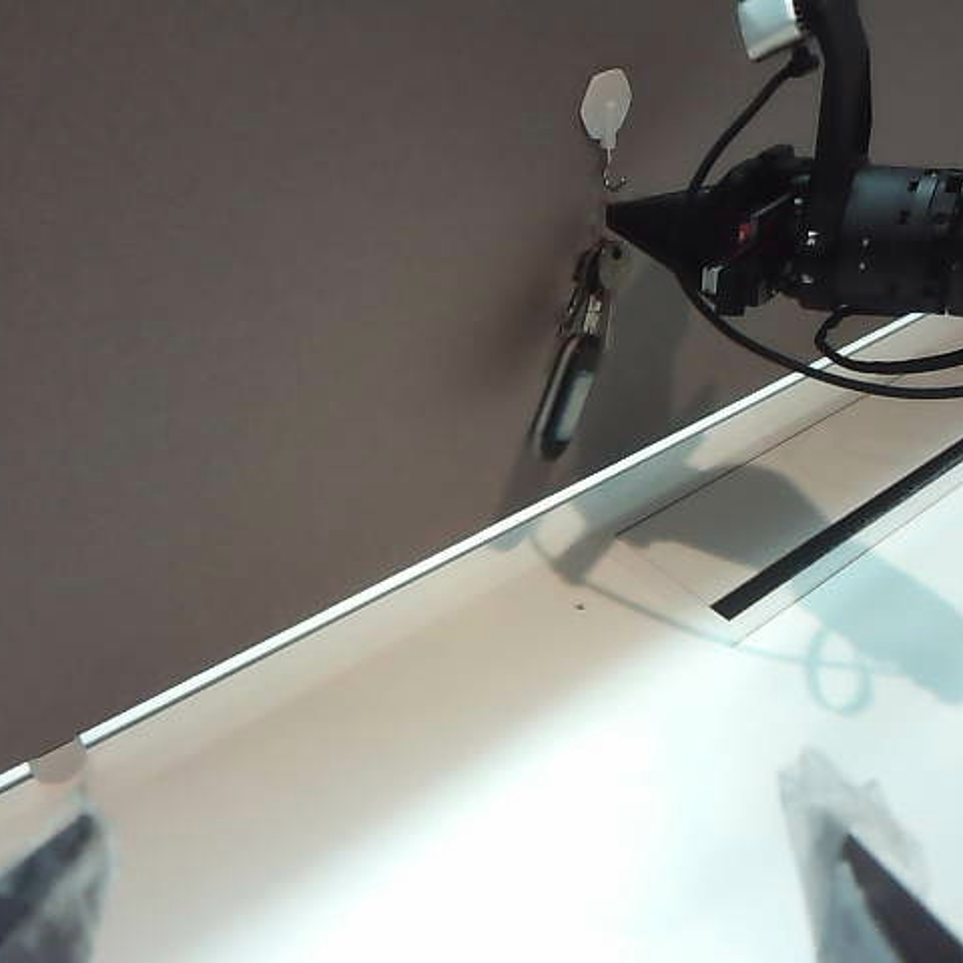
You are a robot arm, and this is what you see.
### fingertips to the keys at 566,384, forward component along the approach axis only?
The keys at 566,384 is 39.1 cm ahead.

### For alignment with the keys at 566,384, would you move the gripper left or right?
It's right for the keys at 566,384.

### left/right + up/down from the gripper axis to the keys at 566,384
Move 2.1 cm to the right and 11.1 cm down.

